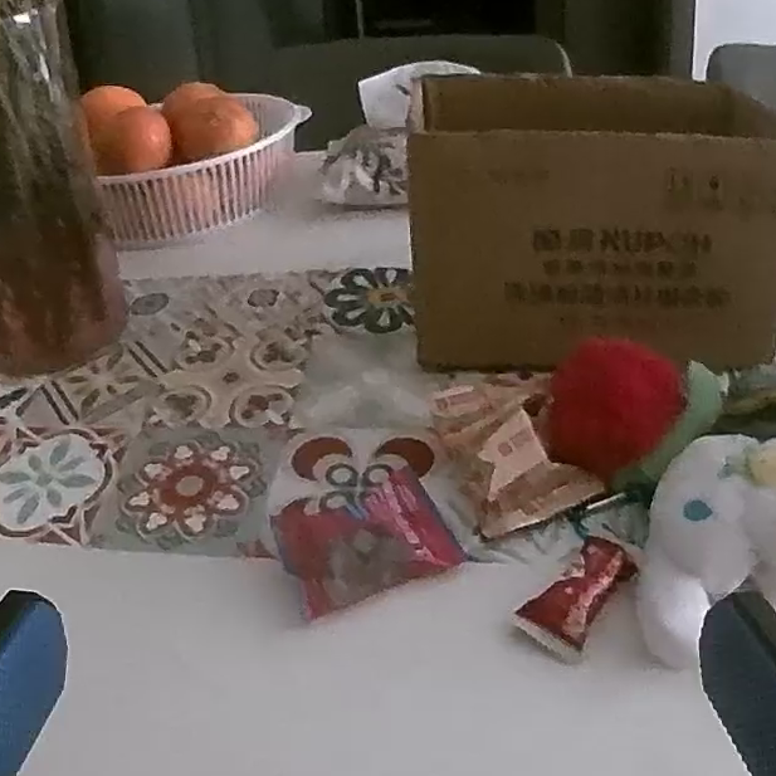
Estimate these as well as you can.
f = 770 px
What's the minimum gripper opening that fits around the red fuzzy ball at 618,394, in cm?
Around 6.4 centimetres, I'd say.
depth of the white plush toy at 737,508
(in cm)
Looks like 30.4 centimetres.
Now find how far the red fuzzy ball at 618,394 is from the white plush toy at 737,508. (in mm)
Around 85 millimetres.
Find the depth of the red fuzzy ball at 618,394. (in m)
The camera is 0.363 metres from the red fuzzy ball at 618,394.
